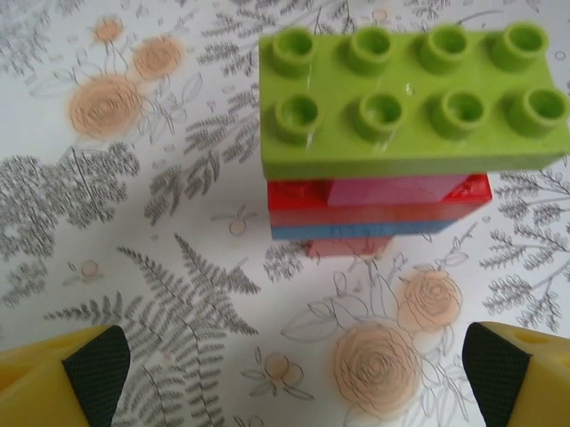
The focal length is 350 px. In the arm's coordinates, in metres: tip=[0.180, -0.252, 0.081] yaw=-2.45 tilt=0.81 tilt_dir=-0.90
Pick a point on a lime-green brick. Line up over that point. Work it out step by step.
Lime-green brick: pixel (448, 100)
Going straight down, the gripper lands at: (291, 341)
Gap right in the picture ≈ 0.031 m
Gap up in the picture ≈ 0.043 m
Picture right, in the arm's axes = (cos(yaw), sin(yaw)) = (cos(-2.45), sin(-2.45)) = (-0.770, -0.638)
Picture up, in the arm's axes = (-sin(yaw), cos(yaw)) = (0.638, -0.770)
Move = gap right × picture right + gap up × picture up = 0.031 × (-0.770, -0.638) + 0.043 × (0.638, -0.770) = (0.004, -0.053) m
New position = tip + move = (0.180, -0.252) + (0.004, -0.053) = (0.184, -0.305) m
Length of the move = √(0.004² + (-0.053)²) = 0.053 m
Lined up already (within 0.02 m)? 0.053 ≥ 0.02, so no
